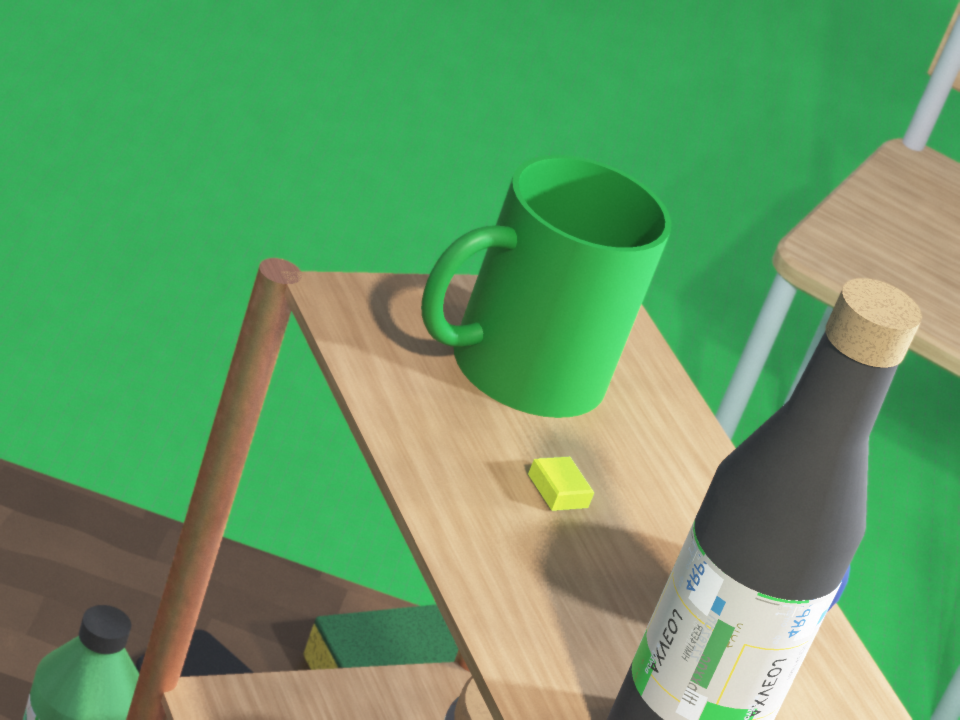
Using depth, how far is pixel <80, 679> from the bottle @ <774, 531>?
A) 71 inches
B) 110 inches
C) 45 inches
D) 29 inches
D) 29 inches
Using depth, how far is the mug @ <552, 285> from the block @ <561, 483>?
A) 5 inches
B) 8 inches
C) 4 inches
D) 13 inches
C) 4 inches
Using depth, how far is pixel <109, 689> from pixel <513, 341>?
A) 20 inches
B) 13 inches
A) 20 inches
